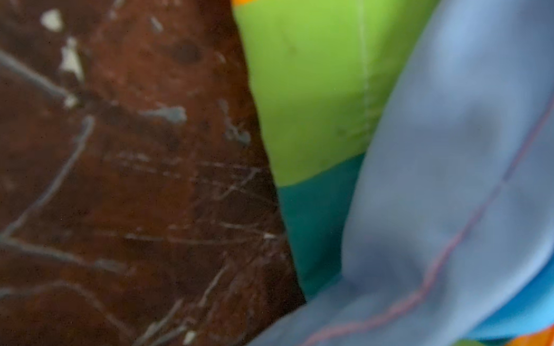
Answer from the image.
Work out how far the surface at (368, 338) is from the camera's viewpoint. A rough figure will do. Write numbers in words.
Three inches

Tell me the distance between the camera and the surface at (48, 326). A rough figure will do. Write numbers in words.
Three inches

Report the depth value at the surface at (261, 3). A rough figure will do. Write numbers in words.
Two inches

Find the depth of the surface at (328, 340). A rough figure will do. Write numbers in words.
Three inches

